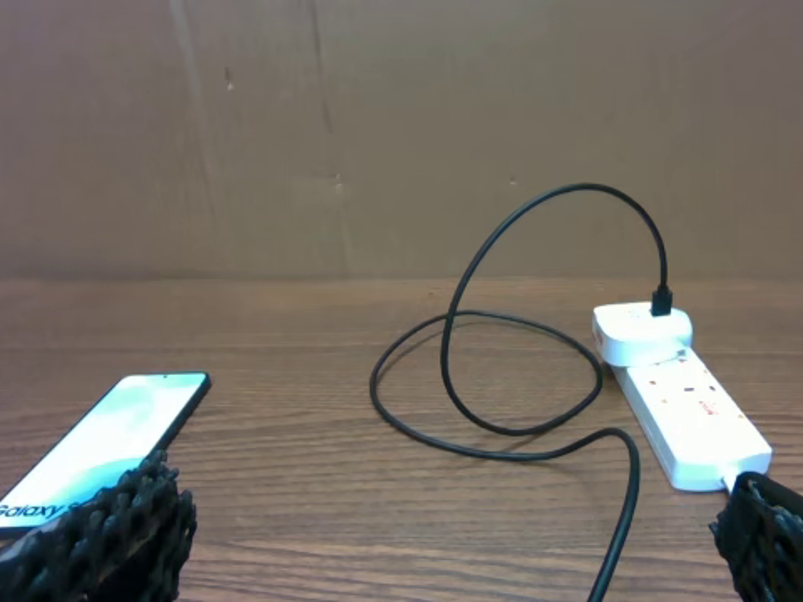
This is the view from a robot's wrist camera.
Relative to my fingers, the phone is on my left.
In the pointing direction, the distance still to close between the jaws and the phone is 247mm.
